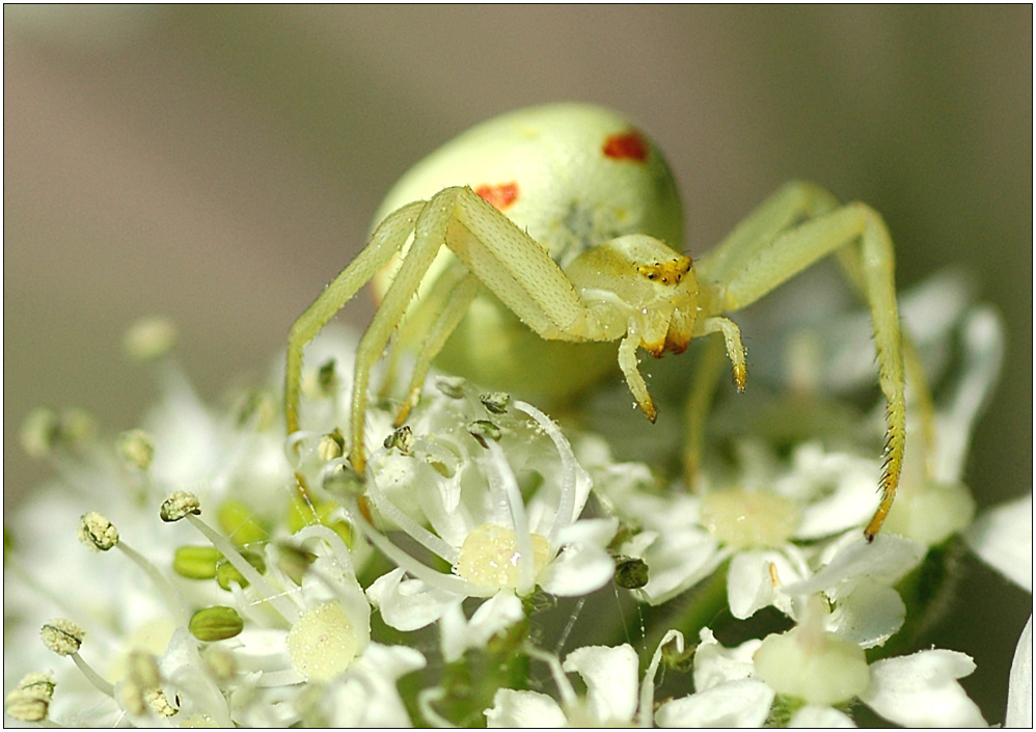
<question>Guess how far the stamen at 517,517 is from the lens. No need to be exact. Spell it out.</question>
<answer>Four centimetres</answer>
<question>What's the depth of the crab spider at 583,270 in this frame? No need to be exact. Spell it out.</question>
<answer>Five centimetres</answer>
